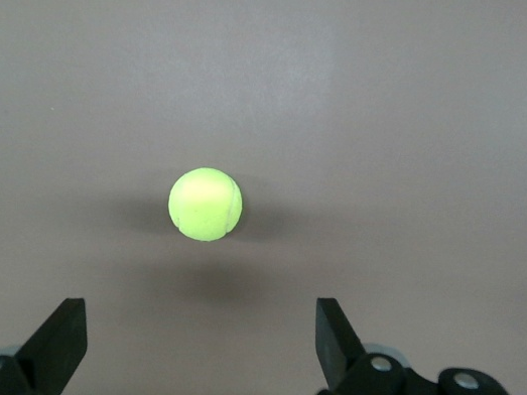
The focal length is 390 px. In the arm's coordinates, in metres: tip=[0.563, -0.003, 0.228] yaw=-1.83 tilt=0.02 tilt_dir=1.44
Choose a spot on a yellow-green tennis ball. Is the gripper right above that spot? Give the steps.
Yellow-green tennis ball: at (205, 204)
Going straight down, the gripper lands at: (219, 211)
Offset right in the image ≈ -0.012 m
Offset up in the image ≈ 0.007 m
Image right, in the arm's axes = (cos(yaw), sin(yaw)) = (cos(-1.83), sin(-1.83)) = (-0.256, -0.967)
Image up, in the arm's axes = (-sin(yaw), cos(yaw)) = (0.967, -0.256)
Move = offset right · image right + offset up · image up = -0.012 · (-0.256, -0.967) + 0.007 · (0.967, -0.256) = (0.010, 0.010) m
Goal = tip + move = (0.563, -0.003) + (0.010, 0.010) = (0.573, 0.007) m
Distance to move = √(0.010² + 0.010²) = 0.014 m
Lined up (within 0.02 m)? 0.014 < 0.02, so yes
